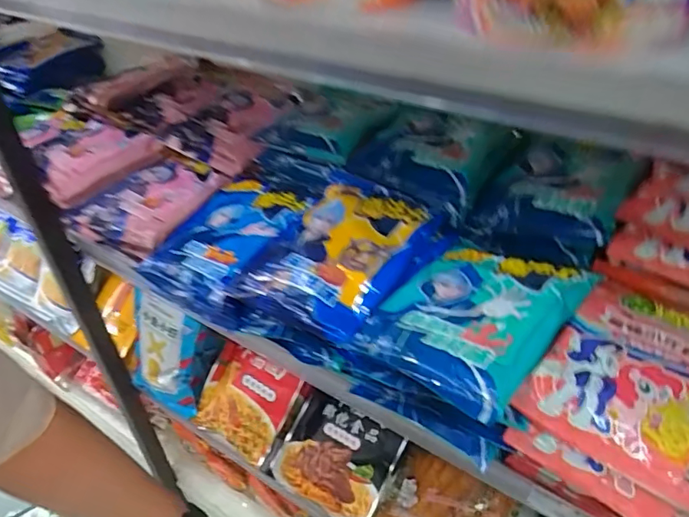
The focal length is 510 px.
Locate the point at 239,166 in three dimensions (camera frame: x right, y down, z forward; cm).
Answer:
(-12.4, -10.9, 59.8)

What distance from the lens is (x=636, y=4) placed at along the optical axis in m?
0.203

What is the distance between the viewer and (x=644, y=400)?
301mm

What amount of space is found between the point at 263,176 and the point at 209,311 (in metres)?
0.194

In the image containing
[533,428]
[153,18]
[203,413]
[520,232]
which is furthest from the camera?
[203,413]

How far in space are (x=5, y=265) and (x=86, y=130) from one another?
22.30 inches

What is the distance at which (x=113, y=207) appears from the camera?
559 mm

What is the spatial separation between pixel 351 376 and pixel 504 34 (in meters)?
0.286

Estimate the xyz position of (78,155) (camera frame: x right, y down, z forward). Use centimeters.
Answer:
(-31.8, -12.3, 60.4)

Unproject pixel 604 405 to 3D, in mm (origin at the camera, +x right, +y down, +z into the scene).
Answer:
(154, 87, 299)

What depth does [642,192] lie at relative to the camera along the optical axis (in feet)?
1.193

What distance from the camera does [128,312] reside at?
34.66 inches

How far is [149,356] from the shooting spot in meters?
0.766

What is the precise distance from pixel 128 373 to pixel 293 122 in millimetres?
519

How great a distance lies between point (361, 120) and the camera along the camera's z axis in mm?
571

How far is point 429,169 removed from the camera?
47.9 cm

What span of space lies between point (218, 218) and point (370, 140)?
7.10 inches

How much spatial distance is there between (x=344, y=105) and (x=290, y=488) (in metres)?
0.510

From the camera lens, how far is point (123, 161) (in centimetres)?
62.3

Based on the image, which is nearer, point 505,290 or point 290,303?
point 505,290

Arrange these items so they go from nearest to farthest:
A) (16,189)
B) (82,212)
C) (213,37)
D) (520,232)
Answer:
(213,37)
(520,232)
(82,212)
(16,189)

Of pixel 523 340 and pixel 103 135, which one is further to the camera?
pixel 103 135

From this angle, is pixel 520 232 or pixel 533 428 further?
pixel 520 232
